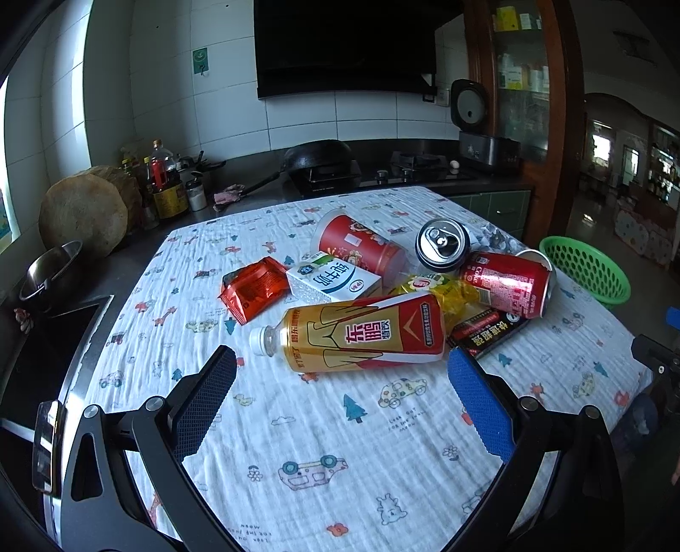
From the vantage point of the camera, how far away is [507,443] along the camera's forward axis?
0.178ft

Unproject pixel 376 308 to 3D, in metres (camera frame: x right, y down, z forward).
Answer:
(0.029, 0.030, 0.223)

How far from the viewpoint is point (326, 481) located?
0.521 ft

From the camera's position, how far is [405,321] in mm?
215

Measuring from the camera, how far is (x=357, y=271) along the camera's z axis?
0.324 metres

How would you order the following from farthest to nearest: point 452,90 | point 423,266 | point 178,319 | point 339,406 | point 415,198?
point 452,90 > point 415,198 > point 178,319 > point 423,266 > point 339,406

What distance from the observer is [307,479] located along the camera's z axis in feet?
0.526

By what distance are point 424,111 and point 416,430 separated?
1.488 metres

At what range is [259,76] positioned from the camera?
0.848 metres

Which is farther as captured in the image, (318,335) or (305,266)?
(305,266)

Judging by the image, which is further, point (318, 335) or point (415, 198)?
point (415, 198)

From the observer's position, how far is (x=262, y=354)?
24.3 cm

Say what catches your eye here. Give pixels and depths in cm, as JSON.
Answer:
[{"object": "gold-and-red drink bottle", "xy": [361, 336], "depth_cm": 21.6}, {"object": "wok", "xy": [319, 159], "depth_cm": 91.5}, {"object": "dark can", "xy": [442, 244], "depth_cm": 27.3}, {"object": "yellow wrapper", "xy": [442, 291], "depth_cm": 24.3}, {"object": "red can", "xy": [508, 285], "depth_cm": 24.5}, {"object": "black box", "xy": [489, 333], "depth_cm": 24.8}]

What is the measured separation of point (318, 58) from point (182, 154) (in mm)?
753

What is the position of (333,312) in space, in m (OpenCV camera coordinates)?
(-0.008, 0.034, 0.229)

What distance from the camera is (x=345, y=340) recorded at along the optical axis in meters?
0.216

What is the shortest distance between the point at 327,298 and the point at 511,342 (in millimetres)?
226

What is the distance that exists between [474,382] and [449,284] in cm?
18.1
